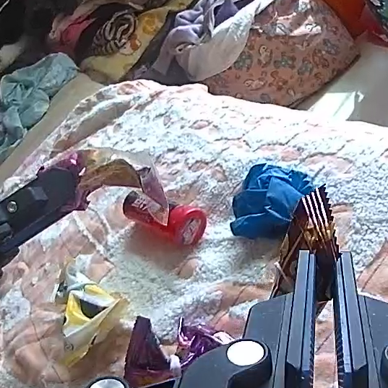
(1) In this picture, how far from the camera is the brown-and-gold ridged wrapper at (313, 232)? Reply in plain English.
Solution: Along the camera's viewing axis, the brown-and-gold ridged wrapper at (313, 232) is 5.0 in out.
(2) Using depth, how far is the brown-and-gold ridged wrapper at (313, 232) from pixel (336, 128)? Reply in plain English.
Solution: Pixel (336, 128) lies at a distance from the brown-and-gold ridged wrapper at (313, 232) of about 10.1 in.
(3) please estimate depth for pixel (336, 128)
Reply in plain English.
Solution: In this image, the depth of pixel (336, 128) is roughly 14.2 in.
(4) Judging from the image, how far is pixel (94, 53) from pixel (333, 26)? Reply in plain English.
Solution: The distance from pixel (94, 53) to pixel (333, 26) is 34.8 in.
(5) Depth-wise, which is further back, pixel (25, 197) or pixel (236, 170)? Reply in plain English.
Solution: Between pixel (25, 197) and pixel (236, 170), the greater distance from the camera belongs to pixel (236, 170).
